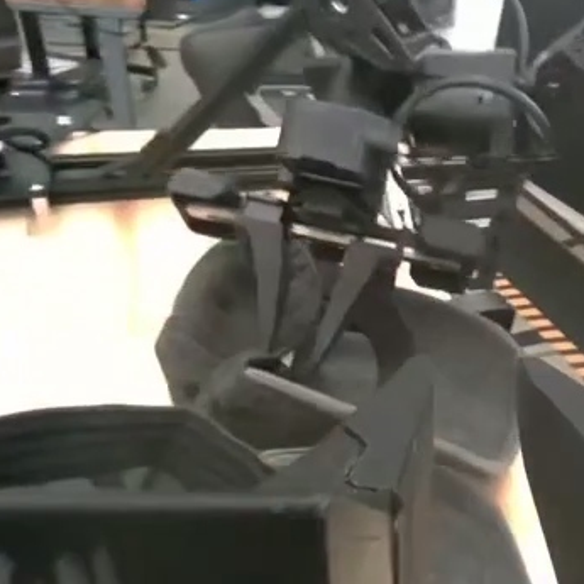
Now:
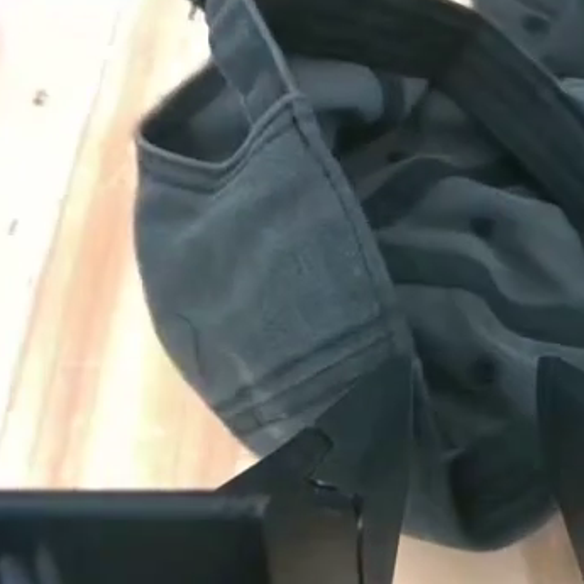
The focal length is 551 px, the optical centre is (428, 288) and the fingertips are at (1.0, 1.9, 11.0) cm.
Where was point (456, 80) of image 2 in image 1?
[171, 459]
